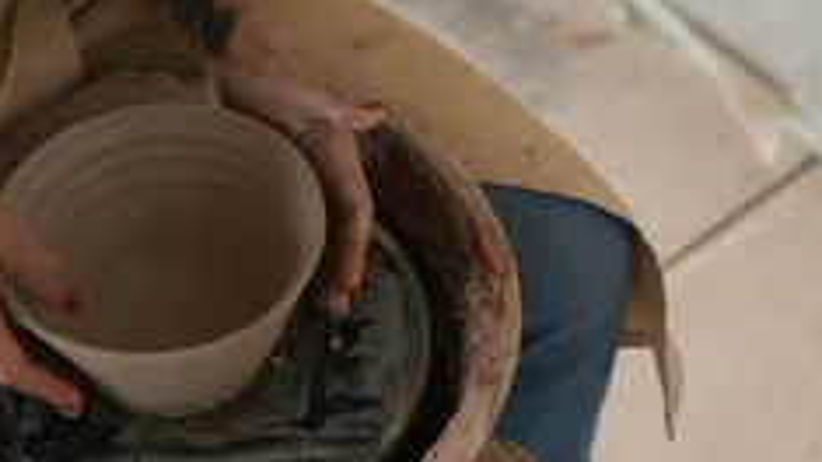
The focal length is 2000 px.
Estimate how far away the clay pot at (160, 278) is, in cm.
138.2
